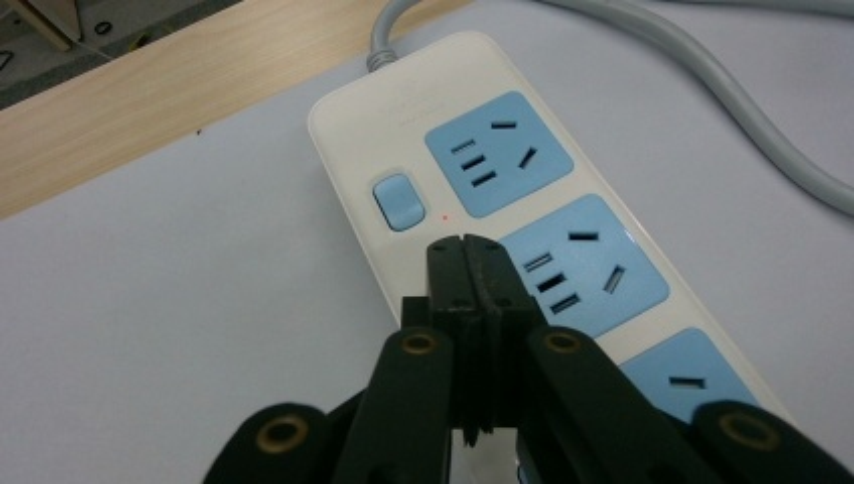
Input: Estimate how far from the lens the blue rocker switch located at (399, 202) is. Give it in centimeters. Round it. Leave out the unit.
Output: 13
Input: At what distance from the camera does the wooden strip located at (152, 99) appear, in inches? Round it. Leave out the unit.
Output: 9
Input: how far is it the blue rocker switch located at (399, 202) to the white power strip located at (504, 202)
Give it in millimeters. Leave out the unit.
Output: 30
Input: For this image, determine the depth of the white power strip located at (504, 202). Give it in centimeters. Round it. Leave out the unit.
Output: 12
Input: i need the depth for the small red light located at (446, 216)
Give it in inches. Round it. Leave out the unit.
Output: 5
